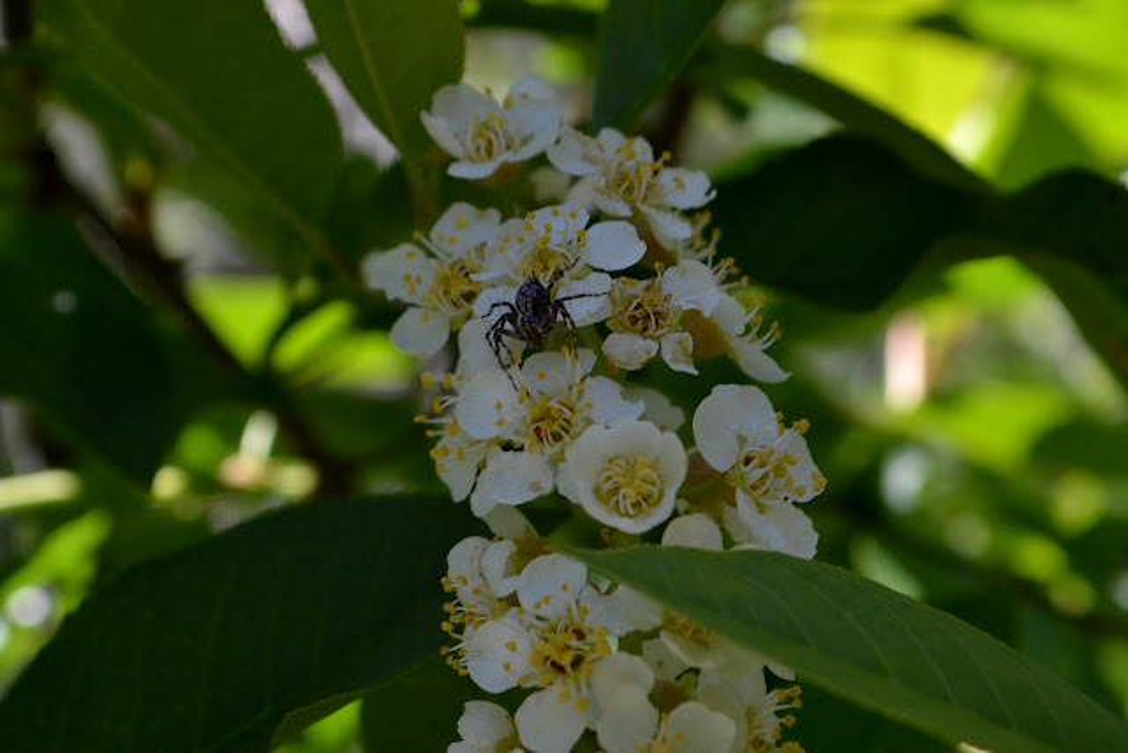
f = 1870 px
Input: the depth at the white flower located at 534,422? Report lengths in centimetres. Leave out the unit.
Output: 15.3
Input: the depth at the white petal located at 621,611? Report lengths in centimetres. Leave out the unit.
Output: 14.0
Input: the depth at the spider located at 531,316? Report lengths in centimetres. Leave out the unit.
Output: 15.4
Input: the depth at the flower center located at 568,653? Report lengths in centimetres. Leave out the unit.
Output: 14.4
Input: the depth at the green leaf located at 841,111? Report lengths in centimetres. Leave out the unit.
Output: 19.9
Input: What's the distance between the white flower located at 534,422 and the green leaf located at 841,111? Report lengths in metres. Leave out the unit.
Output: 0.064
